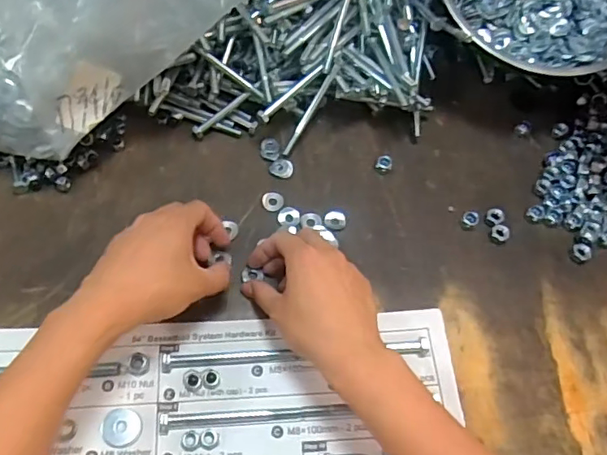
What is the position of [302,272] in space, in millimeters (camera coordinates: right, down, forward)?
(-1, 34, 400)

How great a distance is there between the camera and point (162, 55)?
0.475 metres

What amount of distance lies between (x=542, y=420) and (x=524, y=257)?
5.73 inches

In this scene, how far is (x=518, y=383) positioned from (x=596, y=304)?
0.365 feet

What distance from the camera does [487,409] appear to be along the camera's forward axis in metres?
0.437

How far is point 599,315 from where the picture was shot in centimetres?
48.6

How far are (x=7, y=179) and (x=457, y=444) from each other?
442mm

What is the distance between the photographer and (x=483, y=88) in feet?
1.969

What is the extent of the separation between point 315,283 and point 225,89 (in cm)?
25.4

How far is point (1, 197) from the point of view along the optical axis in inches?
18.94

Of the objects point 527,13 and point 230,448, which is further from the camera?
point 527,13

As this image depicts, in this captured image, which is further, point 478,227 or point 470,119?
point 470,119

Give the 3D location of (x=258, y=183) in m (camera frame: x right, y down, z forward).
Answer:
(-0.043, -0.043, 0.515)

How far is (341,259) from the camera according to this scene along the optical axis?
1.353 feet

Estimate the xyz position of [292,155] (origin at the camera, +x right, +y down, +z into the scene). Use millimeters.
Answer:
(-11, -72, 535)

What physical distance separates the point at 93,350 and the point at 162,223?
106mm

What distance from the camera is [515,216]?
0.522 m

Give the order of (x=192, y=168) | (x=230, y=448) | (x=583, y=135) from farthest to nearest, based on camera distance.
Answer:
(x=583, y=135), (x=192, y=168), (x=230, y=448)

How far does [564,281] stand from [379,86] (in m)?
0.252

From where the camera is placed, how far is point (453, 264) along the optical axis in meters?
0.498

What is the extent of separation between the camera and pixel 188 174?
0.513 meters

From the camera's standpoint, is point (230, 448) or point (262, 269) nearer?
point (230, 448)

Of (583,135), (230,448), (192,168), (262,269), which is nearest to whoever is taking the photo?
(230,448)
